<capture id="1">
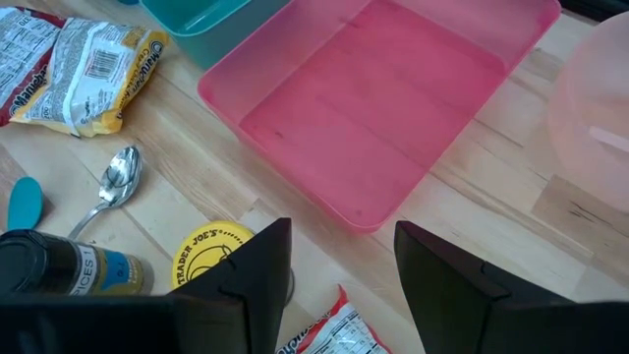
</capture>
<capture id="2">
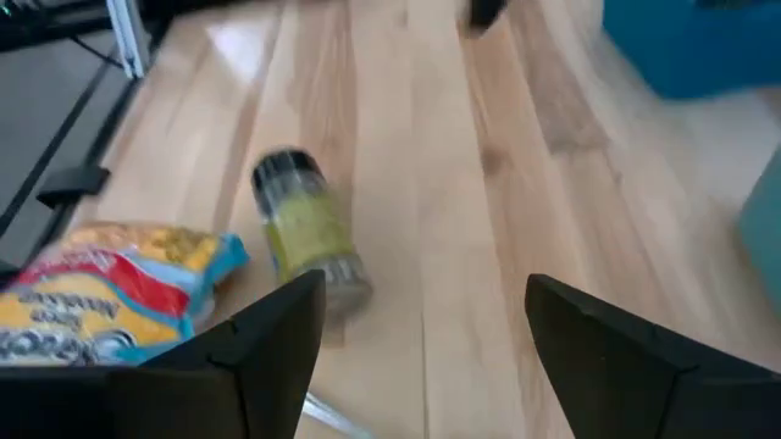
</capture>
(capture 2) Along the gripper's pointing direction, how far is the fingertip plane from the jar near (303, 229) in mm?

97

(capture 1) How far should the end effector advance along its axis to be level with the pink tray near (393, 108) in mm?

217

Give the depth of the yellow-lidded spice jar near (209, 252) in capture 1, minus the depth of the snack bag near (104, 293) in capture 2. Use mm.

-45

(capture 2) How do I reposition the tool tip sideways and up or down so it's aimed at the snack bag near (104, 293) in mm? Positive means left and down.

(161, 52)

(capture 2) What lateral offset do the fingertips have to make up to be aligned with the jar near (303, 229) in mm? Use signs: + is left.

57

